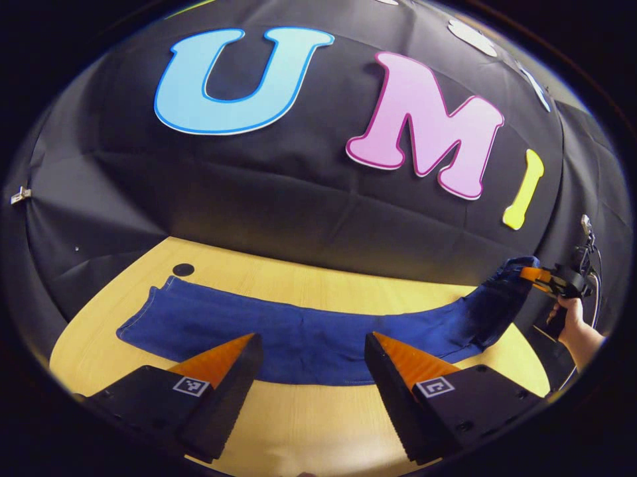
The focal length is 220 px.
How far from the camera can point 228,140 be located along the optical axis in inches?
12.65

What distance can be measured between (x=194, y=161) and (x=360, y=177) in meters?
0.328

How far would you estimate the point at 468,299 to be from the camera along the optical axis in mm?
471

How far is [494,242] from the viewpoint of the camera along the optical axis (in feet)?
1.551

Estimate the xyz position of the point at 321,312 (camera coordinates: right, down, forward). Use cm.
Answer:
(0.6, 16.6, 39.6)

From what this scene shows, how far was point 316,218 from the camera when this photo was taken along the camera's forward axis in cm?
43.9

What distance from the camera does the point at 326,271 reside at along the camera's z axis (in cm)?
54.3

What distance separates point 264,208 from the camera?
1.389ft

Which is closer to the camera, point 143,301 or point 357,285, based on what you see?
point 143,301

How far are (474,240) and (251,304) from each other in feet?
1.901

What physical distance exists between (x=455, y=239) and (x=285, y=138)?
47.5cm

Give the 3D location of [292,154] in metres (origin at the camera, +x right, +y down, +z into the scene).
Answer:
(-0.045, -0.170, 0.347)

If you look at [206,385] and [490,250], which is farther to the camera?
[490,250]

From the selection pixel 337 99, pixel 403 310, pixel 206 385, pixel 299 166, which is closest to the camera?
pixel 206 385

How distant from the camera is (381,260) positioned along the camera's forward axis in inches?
20.34

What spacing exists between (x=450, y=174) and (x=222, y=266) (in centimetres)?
55.5

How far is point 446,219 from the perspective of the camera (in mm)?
429
